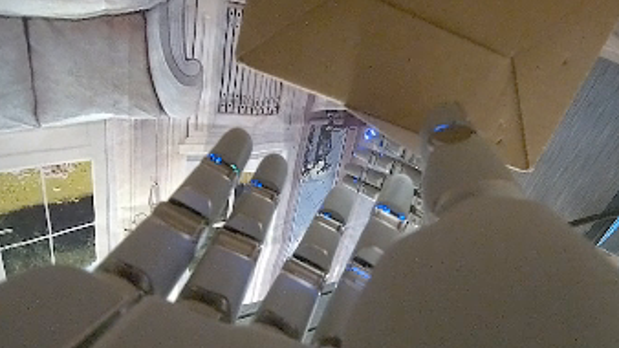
Kindly provide the distance between the box at pixel [423, 0] and the spot at [248, 2]. I need it in cm. Answer in JSON.

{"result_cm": 7.2}

Judging by depth only, is the spot at [52, 200] nearer to the viewer than the box at pixel [423, 0]? Answer in JSON.

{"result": false}

depth from camera for the spot at [248, 2]
I need it in cm. Answer in JSON.

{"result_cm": 18.0}

How far is the spot at [222, 121] from me, looking through this camera? I need it in cm. Answer in JSON.

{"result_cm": 83.9}

Does the spot at [44, 156] fall at a range of less than 100 cm from the camera? Answer in JSON.

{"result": true}

